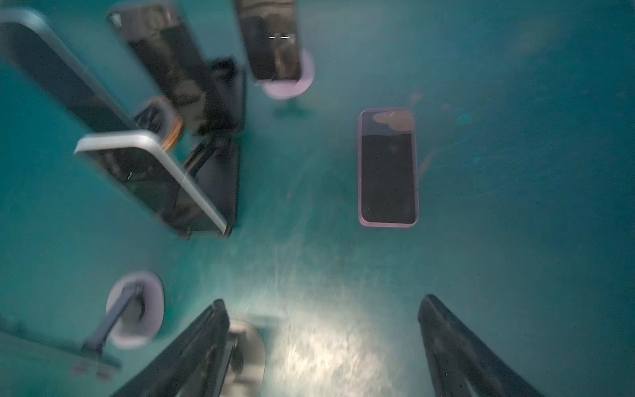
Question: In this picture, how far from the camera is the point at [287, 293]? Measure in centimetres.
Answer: That's 27.8 centimetres.

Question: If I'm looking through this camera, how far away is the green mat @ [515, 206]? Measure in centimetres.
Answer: Around 26.7 centimetres.

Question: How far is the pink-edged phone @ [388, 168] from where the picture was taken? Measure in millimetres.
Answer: About 293 millimetres from the camera.

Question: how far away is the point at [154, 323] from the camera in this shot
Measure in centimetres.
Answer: I'd say 28.8 centimetres.

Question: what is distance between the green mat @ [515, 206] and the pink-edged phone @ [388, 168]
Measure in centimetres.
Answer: It's about 15.4 centimetres.

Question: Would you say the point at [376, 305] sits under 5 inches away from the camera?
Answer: No.

